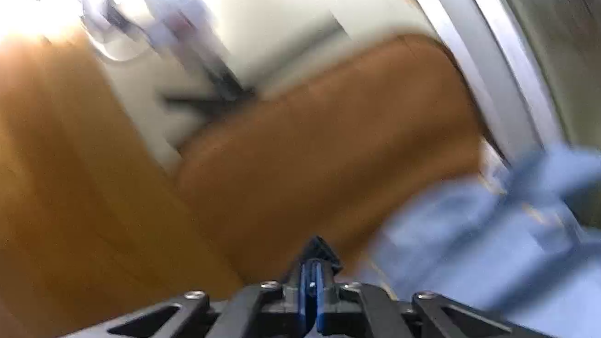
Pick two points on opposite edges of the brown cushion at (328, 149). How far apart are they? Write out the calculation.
Physical span ≈ 17.1 cm
Edges: (295, 87), (373, 234)
Span in pixels = √((373 - 295)² + (234 - 87)²) = 166 px
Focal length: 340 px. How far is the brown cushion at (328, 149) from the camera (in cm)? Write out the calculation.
Depth = focal length × physical span / span in pixels = 340 × 17.1 / 166 = 35.0 cm
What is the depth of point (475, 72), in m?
0.283
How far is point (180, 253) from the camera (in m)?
0.338
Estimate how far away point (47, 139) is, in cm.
30.8
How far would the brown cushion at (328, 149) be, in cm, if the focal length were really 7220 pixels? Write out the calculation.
Depth = focal length × physical span / span in pixels = 7220 × 17.1 / 166 = 743.7 cm
